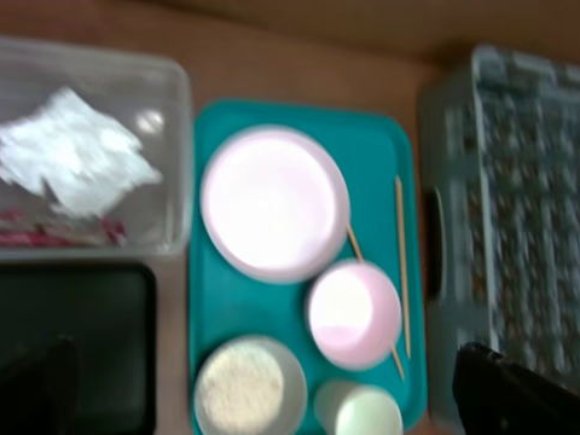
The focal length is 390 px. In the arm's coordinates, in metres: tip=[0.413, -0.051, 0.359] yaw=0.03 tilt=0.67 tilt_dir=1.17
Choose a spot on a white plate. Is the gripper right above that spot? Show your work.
White plate: at (274, 195)
Where the gripper would land: (164, 291)
Error right in the image ~ 0.129 m
Error up in the image ~ 0.118 m
Image right, in the arm's axes = (cos(yaw), sin(yaw)) = (cos(0.03), sin(0.03)) = (1.000, 0.030)
Image up, in the arm's axes = (-sin(yaw), cos(yaw)) = (-0.030, 1.000)
Move = error right * image right + error up * image up = 0.129 * (1.000, 0.030) + 0.118 * (-0.030, 1.000) = (0.125, 0.122) m
New position = tip + move = (0.413, -0.051) + (0.125, 0.122) = (0.538, 0.071) m
Distance to move = sqrt(0.125**2 + 0.122**2) = 0.175 m
Lined up (within 0.02 m)? 0.175 >= 0.02, so no
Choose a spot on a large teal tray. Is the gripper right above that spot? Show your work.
Large teal tray: at (239, 306)
Where the gripper would land: (164, 291)
Error right in the image ~ 0.088 m
Error up in the image ~ -0.018 m
Image right, in the arm's axes = (cos(yaw), sin(yaw)) = (cos(0.03), sin(0.03)) = (1.000, 0.030)
Image up, in the arm's axes = (-sin(yaw), cos(yaw)) = (-0.030, 1.000)
Move = error right * image right + error up * image up = 0.088 * (1.000, 0.030) + (-0.018) * (-0.030, 1.000) = (0.089, -0.015) m
New position = tip + move = (0.413, -0.051) + (0.089, -0.015) = (0.502, -0.066) m
Distance to move = sqrt(0.089**2 + (-0.015)**2) = 0.090 m
Lined up (within 0.02 m)? 0.090 >= 0.02, so no
